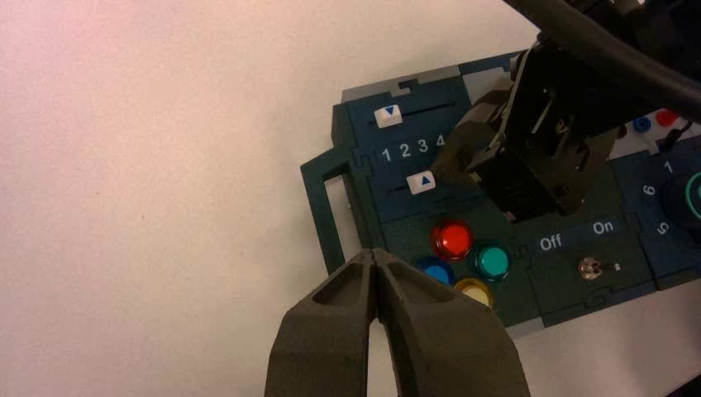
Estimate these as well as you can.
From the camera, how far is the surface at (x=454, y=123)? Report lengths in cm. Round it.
Somewhere near 29 centimetres.
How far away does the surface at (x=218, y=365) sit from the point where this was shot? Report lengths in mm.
Estimated at 326 millimetres.
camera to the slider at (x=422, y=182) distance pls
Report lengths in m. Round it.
Around 0.27 metres.
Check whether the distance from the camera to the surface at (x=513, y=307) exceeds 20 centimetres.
Yes.
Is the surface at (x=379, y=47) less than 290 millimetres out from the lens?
No.
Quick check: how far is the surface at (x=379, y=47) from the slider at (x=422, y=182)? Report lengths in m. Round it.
~0.19 metres
